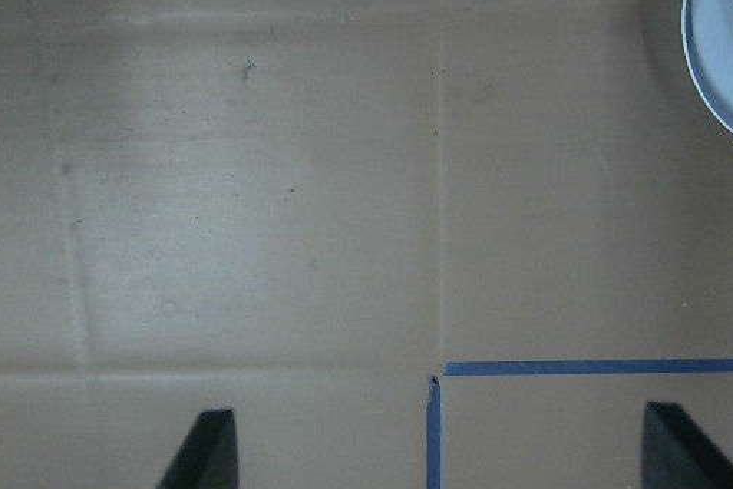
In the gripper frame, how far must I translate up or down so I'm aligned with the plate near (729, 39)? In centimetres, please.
up: 11.9
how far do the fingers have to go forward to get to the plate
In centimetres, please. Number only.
25.5
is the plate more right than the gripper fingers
yes
